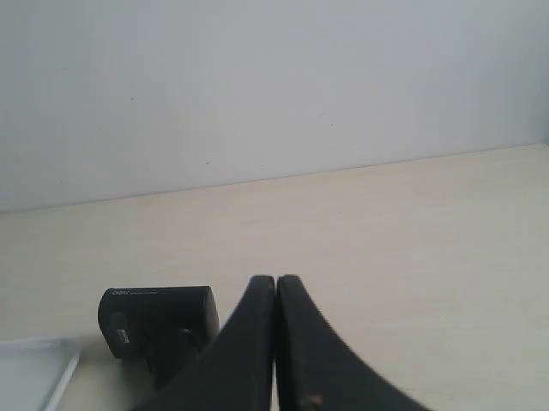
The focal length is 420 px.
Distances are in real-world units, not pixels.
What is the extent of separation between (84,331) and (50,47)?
39.5 centimetres

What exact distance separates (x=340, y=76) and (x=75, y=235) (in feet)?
1.504

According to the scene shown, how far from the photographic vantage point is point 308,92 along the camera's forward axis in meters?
0.641

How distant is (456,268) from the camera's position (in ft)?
1.476

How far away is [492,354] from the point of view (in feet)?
1.144

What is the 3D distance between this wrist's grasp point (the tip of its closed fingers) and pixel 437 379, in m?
0.275

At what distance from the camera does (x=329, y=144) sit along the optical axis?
2.247 ft

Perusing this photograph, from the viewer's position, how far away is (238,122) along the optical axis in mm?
660

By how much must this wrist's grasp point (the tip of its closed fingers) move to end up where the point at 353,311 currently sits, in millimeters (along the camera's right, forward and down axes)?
(77, 293, 86)

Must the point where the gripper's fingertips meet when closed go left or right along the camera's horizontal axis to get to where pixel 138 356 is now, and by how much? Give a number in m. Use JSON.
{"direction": "left", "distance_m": 0.121}

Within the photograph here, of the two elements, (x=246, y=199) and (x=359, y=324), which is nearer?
(x=359, y=324)

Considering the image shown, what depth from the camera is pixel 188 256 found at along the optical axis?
0.539 m

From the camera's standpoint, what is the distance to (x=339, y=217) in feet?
1.897

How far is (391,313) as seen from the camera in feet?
1.327

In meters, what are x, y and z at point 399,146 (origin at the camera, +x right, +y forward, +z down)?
(0.206, 0.692, -0.069)

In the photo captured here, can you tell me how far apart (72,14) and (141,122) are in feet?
0.557

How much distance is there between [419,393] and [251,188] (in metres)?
0.428

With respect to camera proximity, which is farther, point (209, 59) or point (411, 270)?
point (209, 59)

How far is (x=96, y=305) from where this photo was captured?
1.562 ft

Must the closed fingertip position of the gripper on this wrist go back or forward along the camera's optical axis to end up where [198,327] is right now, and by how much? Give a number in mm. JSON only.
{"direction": "forward", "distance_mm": 231}

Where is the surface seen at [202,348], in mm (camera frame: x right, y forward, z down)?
(-58, 347, 130)

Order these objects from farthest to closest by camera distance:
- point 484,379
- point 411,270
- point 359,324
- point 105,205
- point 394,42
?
1. point 105,205
2. point 394,42
3. point 411,270
4. point 359,324
5. point 484,379

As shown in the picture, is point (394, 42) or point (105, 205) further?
point (105, 205)

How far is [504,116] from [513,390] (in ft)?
1.577

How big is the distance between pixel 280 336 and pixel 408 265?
15.74 inches

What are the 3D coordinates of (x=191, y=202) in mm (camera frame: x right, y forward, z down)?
(-131, 679, 22)

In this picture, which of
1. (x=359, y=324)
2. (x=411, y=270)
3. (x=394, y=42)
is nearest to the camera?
(x=359, y=324)
